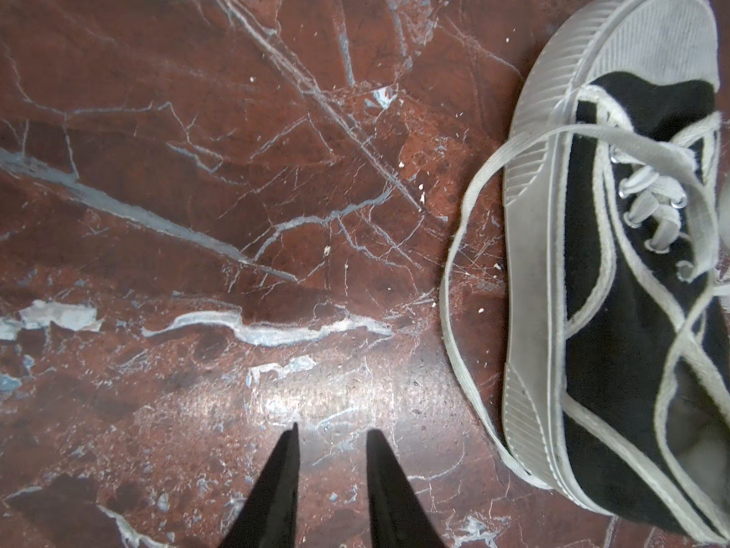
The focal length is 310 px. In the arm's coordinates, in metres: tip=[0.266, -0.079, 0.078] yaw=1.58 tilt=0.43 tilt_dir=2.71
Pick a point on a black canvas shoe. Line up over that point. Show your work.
Black canvas shoe: pixel (627, 430)
Where the gripper would land: (303, 363)
Gap right in the picture ≈ 0.126 m
Gap up in the picture ≈ -0.013 m
Picture right, in the arm's axes = (cos(yaw), sin(yaw)) = (cos(1.58), sin(1.58)) = (-0.009, 1.000)
Picture up, in the arm's axes = (-sin(yaw), cos(yaw)) = (-1.000, -0.009)
Move = gap right × picture right + gap up × picture up = 0.126 × (-0.009, 1.000) + (-0.013) × (-1.000, -0.009) = (0.012, 0.126) m
New position = tip + move = (0.266, -0.079) + (0.012, 0.126) = (0.278, 0.047) m
Length of the move = √(0.012² + 0.126²) = 0.127 m
Lined up before the move (within 0.02 m)? 0.127 ≥ 0.02, so no
